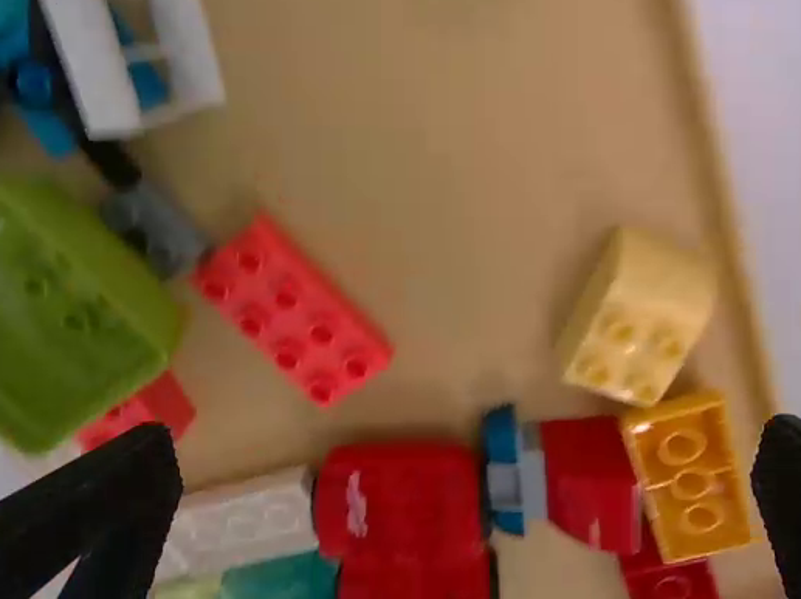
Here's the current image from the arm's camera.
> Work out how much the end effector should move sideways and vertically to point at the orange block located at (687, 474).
right 7.4 centimetres; down 8.8 centimetres
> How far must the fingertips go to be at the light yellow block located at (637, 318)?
around 9.6 centimetres
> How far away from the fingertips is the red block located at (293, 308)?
around 11.3 centimetres
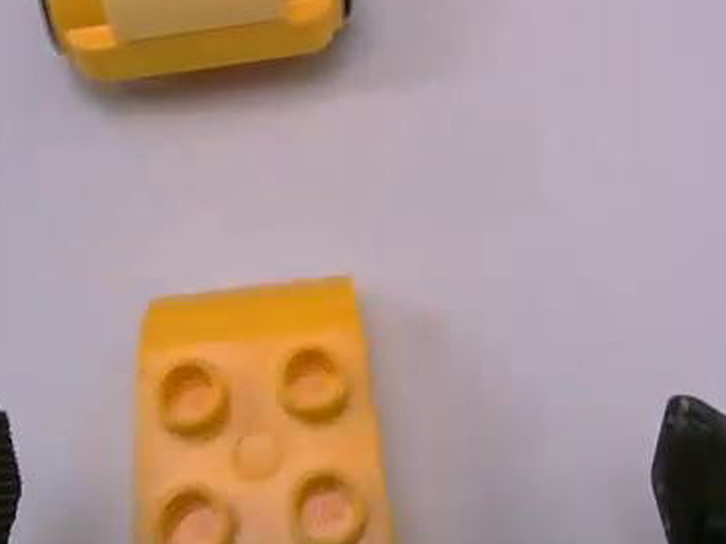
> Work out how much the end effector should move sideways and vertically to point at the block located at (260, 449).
left 0.9 centimetres; down 0.2 centimetres
